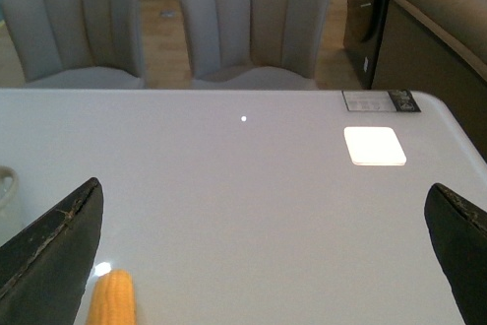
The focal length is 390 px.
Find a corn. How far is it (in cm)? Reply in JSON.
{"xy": [111, 309], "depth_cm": 37.1}
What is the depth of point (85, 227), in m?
0.088
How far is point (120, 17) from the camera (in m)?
1.281
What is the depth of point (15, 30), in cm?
126.7
